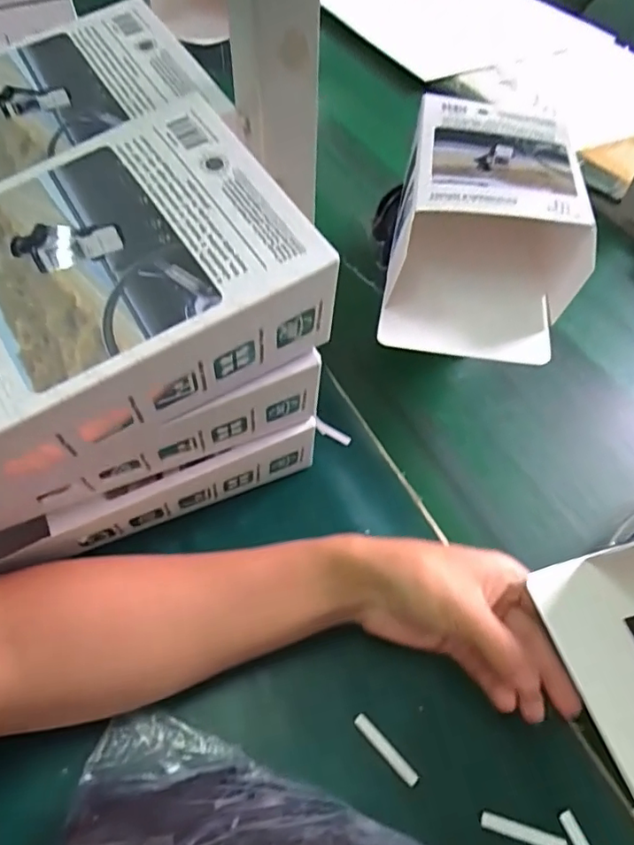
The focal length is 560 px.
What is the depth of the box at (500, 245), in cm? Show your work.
Endpoints: (514, 107), (474, 358)
Actual size ≈ 21.5 cm
Apparent size = sqrt((514 - 474)^2 + (358 - 107)^2) = 254 px
Distance from the camera = focal length * actual size / apparent size = 560 * 21.5 / 254 = 47.4 cm
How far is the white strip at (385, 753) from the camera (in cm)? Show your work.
Endpoints: (356, 716), (416, 784)
Actual size ≈ 5.3 cm
Apparent size = sqrt((416 - 356)^2 + (784 - 716)^2) = 91 px
Distance from the camera = focal length * actual size / apparent size = 560 * 5.3 / 91 = 32.6 cm
